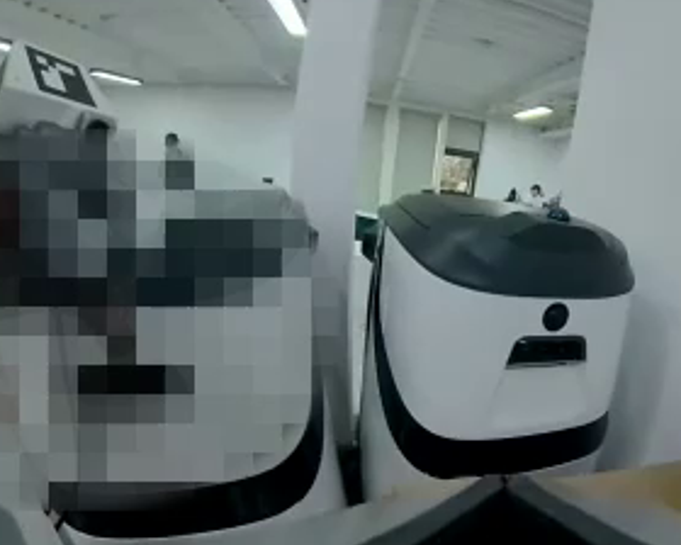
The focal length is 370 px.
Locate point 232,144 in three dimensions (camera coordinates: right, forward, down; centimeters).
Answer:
(-154.0, 533.8, -171.6)

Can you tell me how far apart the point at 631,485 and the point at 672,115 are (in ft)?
2.83

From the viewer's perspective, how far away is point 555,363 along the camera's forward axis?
55.9cm

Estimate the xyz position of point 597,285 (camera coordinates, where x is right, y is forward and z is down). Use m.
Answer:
(0.435, 0.529, 0.017)

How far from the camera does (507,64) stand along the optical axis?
3562 mm

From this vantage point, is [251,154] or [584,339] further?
[251,154]

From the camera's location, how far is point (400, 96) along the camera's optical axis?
5322 mm

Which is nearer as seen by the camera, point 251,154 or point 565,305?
point 565,305

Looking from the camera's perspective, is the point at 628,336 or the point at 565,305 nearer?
the point at 565,305

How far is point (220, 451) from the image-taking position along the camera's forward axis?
54.0 centimetres

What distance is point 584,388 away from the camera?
1.879ft

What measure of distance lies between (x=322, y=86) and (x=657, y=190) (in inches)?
40.77

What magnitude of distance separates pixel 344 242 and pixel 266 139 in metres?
4.43

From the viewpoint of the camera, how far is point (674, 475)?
39.3cm

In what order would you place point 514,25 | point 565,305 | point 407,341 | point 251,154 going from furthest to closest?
point 251,154, point 514,25, point 407,341, point 565,305

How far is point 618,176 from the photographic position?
2.714 ft

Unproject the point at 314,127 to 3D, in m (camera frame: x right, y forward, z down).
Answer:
(-0.098, 1.206, -0.454)

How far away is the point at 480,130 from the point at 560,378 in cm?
535.0

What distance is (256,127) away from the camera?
5.28 meters

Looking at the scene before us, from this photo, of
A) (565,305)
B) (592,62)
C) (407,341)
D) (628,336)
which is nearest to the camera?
(565,305)

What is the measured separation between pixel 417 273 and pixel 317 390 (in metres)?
0.28

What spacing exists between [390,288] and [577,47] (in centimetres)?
346.8

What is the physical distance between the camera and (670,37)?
0.60 metres
